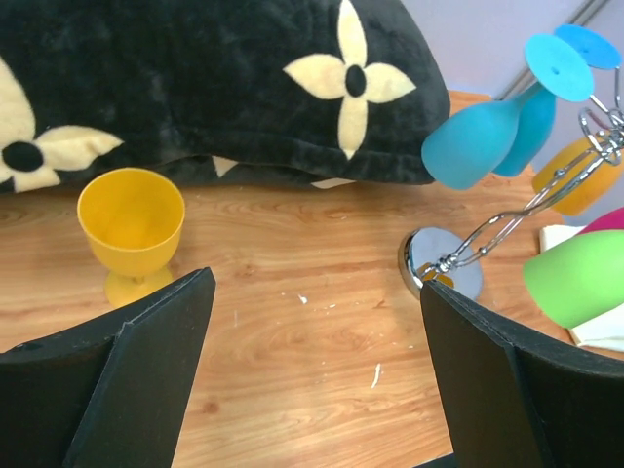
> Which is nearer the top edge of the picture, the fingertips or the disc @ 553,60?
The disc @ 553,60 is closer to the top edge than the fingertips.
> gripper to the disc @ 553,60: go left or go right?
In the photo, the disc @ 553,60 is found to the right of the gripper.
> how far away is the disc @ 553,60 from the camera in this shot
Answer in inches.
The scene depth at the disc @ 553,60 is 13.5 in.
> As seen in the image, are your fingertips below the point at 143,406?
No.
